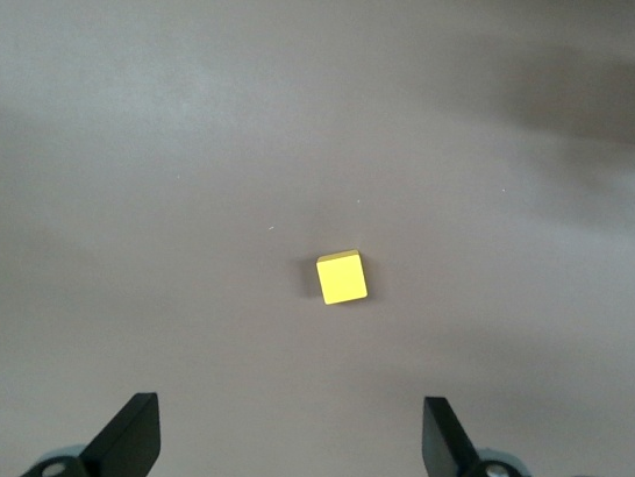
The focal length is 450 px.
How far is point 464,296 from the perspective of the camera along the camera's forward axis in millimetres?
551

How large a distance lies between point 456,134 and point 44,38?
0.510 meters

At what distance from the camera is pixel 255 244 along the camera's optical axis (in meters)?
0.560

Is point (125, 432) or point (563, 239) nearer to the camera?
point (125, 432)

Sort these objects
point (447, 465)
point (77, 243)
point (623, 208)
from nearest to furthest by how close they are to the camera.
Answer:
point (447, 465)
point (623, 208)
point (77, 243)

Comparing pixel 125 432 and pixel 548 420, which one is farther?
pixel 548 420

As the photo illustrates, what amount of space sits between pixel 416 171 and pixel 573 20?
247 millimetres

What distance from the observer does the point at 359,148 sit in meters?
0.541

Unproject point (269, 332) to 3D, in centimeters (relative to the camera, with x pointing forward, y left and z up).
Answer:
(57.1, 6.1, -11.9)

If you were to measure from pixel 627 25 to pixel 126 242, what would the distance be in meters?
0.650

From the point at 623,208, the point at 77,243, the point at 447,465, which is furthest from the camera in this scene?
the point at 77,243

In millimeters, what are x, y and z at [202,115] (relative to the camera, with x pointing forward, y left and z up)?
(548, 139, 148)

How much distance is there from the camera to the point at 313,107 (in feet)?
1.768

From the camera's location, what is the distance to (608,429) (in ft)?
1.829

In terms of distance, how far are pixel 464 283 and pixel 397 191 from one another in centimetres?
14.1

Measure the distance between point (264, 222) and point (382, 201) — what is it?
0.478 ft

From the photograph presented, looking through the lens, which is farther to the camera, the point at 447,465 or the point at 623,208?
the point at 623,208

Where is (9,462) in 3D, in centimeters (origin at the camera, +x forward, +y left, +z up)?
(61.2, 42.0, -30.6)

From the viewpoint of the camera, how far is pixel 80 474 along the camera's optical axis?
0.369 feet

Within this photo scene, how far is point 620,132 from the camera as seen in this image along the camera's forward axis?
1.706ft

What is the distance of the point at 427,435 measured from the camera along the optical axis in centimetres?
14.5

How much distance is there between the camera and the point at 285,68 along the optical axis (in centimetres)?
53.6

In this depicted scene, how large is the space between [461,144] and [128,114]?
1.327ft
